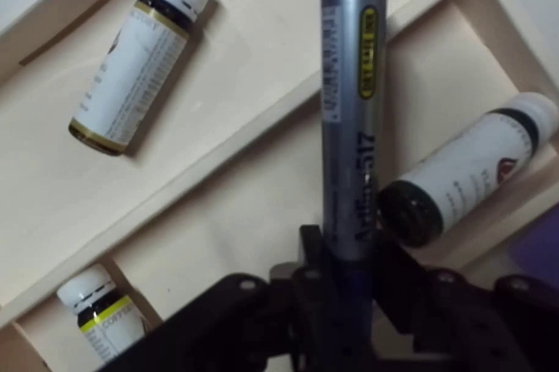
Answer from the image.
In camera coordinates, the divider has a depth of 19.3 cm.
For the dark-bottomed bottle at x=469, y=167, the width is 2.3 cm.
In this image, the depth of the silver marker is roughly 12.9 cm.
